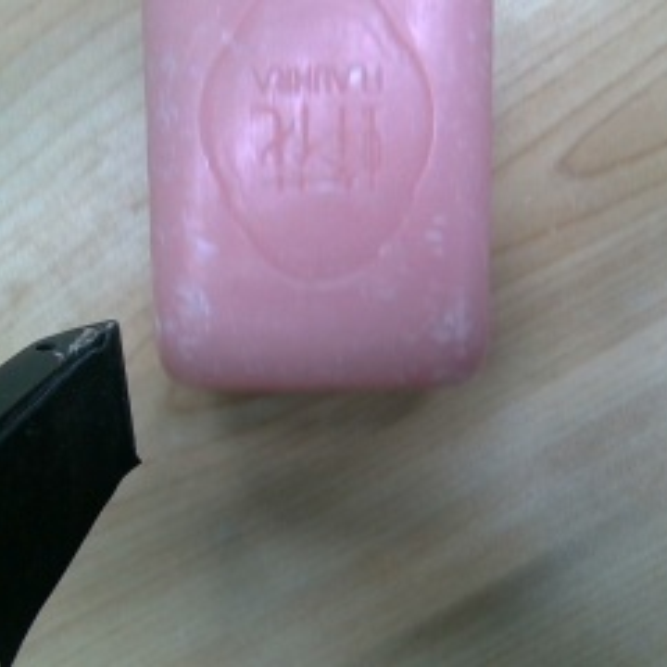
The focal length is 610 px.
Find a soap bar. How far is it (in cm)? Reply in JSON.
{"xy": [323, 195], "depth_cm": 8.6}
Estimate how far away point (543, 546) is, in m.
0.13
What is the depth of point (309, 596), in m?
0.13
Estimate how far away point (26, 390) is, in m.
0.07
